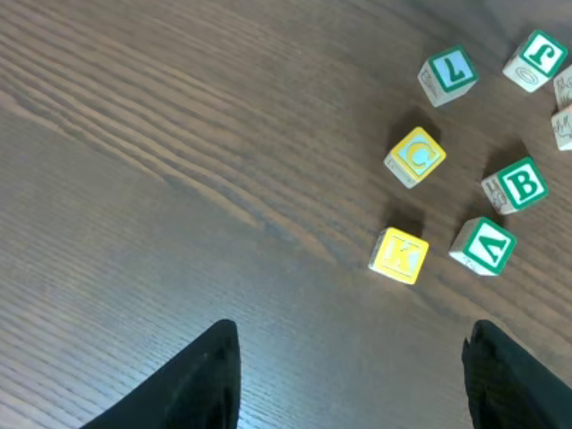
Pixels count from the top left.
Is the green-faced cube at column 449, row 75 small enough across to fit a 50 mm opening?
Answer: yep
How wide do my fingers need to spread to hold the yellow cube at column 400, row 249? Roughly is fine.
Answer: Roughly 33 mm.
how far the yellow cube at column 400, row 249 from the green-faced cube at column 449, row 75
Roughly is fine.
Answer: That's roughly 130 mm.
